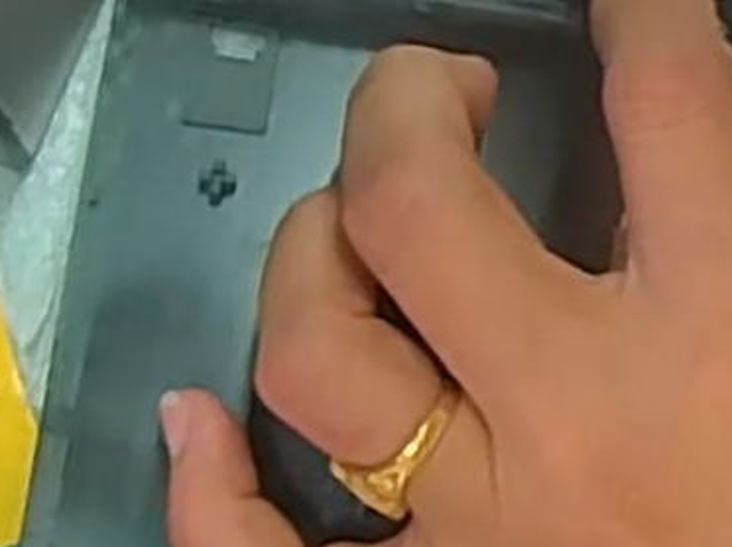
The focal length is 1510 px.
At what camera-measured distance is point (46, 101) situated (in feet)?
0.856

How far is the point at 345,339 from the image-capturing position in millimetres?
210

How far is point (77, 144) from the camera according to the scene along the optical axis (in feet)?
0.860

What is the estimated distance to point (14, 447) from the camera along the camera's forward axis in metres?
0.253

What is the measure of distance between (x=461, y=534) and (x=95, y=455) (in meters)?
0.117

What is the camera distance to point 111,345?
32.5 centimetres

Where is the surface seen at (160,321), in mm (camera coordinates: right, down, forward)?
(-46, 11, 335)

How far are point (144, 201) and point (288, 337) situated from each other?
0.524 feet

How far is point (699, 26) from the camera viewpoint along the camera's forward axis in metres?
0.223

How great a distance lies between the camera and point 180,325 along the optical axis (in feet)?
1.108

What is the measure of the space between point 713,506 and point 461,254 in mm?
47

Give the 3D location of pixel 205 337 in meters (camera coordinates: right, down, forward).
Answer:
(-0.037, 0.015, 0.345)

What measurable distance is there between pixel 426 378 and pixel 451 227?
22 millimetres

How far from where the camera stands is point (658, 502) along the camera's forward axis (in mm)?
201

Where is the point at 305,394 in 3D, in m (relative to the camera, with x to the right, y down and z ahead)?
(-0.008, 0.017, 0.208)

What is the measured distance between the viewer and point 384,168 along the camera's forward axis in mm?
208
